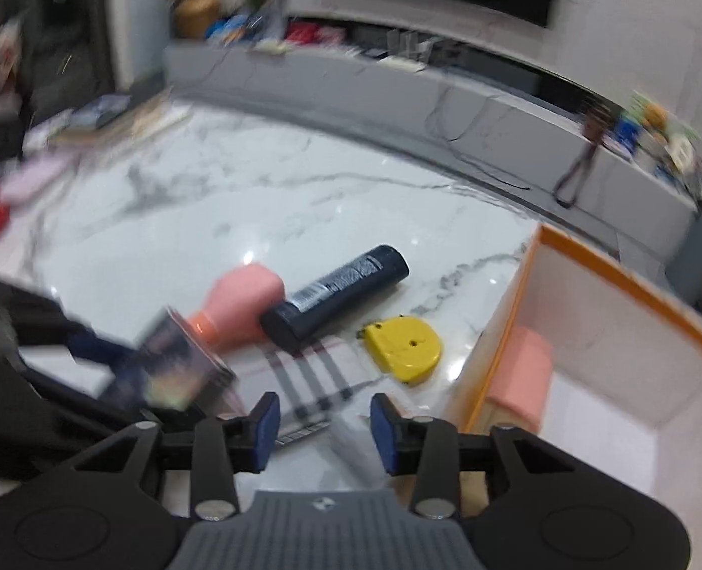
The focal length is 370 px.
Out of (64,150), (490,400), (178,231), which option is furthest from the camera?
(64,150)

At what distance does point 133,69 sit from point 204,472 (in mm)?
2941

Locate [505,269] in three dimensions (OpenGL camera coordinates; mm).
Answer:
(165, 18, -379)

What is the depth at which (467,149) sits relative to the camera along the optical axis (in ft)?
5.096

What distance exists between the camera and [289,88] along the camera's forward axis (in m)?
1.788

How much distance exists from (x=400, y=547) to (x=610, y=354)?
28.6 cm

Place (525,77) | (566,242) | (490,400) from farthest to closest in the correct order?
(525,77) → (566,242) → (490,400)

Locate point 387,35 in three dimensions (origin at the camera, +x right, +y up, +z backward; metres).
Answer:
(0.201, 1.251, -1.578)

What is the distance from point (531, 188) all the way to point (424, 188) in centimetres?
122.7

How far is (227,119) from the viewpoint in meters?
0.596

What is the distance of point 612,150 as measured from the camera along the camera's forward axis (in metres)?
1.236

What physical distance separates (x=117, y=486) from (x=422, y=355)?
232 mm

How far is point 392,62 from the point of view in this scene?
153.3 centimetres

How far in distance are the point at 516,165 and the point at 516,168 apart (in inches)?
0.53

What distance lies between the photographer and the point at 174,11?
175.7 centimetres

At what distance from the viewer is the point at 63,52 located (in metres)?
1.753

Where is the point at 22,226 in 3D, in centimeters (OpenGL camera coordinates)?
(-43.4, 9.0, -35.6)

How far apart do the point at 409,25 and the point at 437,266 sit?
173.4 centimetres

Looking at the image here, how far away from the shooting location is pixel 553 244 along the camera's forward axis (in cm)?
23.3

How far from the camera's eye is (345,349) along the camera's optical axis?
0.260 m

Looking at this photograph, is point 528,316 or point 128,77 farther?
point 128,77

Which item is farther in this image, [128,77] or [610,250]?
[128,77]

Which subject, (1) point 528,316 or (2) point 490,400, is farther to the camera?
(1) point 528,316
